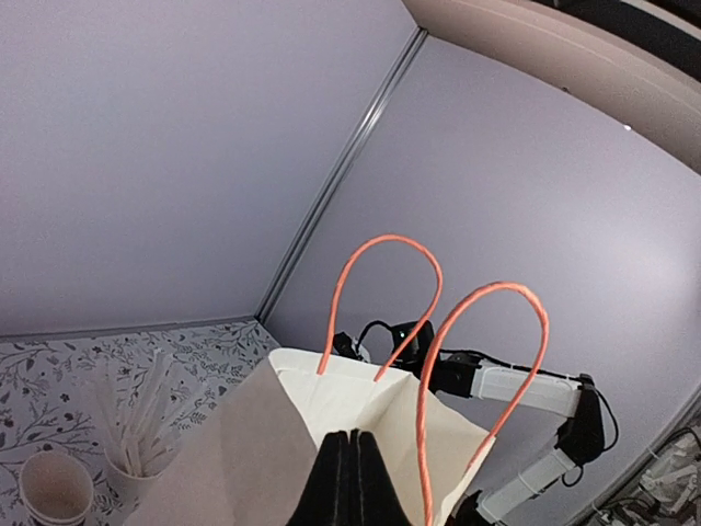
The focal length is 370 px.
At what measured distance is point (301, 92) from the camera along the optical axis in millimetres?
743

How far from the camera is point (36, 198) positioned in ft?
1.437

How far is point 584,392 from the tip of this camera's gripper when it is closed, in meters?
0.525

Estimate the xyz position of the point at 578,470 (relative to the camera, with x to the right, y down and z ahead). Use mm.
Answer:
(525, 483, 640)

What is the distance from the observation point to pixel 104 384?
54.9 cm

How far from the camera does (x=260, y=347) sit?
0.935 meters

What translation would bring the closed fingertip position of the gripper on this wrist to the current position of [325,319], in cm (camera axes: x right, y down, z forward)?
(-5.8, 11.4, 89.9)

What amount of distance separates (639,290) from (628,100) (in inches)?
16.26

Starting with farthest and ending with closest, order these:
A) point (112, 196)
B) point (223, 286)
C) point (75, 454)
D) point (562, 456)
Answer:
point (223, 286), point (112, 196), point (562, 456), point (75, 454)

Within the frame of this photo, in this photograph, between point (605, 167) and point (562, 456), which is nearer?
point (562, 456)

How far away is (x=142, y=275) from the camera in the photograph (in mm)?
689

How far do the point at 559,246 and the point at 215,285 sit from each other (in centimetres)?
80.0

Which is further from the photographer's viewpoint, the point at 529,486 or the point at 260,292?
the point at 260,292

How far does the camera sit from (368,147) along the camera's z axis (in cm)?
95.3

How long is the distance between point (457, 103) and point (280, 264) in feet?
2.091

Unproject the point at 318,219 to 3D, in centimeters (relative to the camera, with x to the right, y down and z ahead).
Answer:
(-7.9, -10.3, 101.0)

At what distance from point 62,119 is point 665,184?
1105 millimetres

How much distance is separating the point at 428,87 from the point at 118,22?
28.49 inches

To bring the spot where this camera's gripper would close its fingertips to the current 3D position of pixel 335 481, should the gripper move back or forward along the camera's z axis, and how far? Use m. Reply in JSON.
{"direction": "back", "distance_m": 0.026}

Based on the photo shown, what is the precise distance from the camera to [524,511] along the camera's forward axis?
687mm

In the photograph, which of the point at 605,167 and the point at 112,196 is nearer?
the point at 112,196

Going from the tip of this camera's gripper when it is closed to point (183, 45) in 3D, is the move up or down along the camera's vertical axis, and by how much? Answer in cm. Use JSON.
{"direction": "up", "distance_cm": 39.2}

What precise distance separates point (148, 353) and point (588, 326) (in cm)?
92.1

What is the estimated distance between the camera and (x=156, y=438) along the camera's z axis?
520mm

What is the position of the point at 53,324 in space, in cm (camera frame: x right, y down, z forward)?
(-57.2, 13.0, 56.3)

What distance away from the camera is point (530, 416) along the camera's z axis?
71.3cm

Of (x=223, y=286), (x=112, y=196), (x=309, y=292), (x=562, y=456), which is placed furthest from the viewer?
(x=309, y=292)
